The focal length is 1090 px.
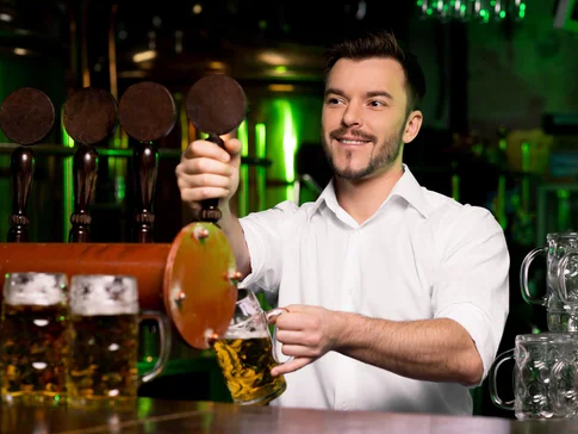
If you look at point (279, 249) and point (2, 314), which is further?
point (279, 249)

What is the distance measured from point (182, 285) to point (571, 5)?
2682 mm

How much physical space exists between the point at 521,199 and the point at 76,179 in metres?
5.95

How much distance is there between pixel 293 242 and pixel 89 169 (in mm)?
968

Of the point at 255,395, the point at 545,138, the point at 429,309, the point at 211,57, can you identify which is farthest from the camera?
the point at 545,138

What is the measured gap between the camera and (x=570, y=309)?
211 cm

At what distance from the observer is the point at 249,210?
183 inches

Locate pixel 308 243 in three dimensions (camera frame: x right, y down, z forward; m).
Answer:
(0.04, 0.06, 2.55)

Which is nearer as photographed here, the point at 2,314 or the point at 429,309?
the point at 2,314

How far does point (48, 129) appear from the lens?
1703 mm

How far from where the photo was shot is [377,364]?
6.46 ft

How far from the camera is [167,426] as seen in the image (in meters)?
1.21

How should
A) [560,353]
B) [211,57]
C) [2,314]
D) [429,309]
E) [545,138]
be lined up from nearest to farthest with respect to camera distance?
[2,314] < [560,353] < [429,309] < [211,57] < [545,138]

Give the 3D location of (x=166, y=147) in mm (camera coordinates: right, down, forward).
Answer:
(-501, -284, 4442)

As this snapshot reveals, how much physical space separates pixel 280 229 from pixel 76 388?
1.24 meters

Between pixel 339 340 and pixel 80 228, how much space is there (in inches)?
18.0

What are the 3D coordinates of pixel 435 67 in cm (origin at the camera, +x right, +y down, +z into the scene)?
(113, -115, 839)

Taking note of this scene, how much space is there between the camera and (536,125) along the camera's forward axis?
8219 mm

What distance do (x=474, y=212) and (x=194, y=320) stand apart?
1.13 m

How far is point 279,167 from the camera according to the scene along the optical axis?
4799mm

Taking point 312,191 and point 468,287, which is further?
point 312,191

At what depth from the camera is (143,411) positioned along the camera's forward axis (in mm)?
1328

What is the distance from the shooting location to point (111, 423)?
4.01 ft
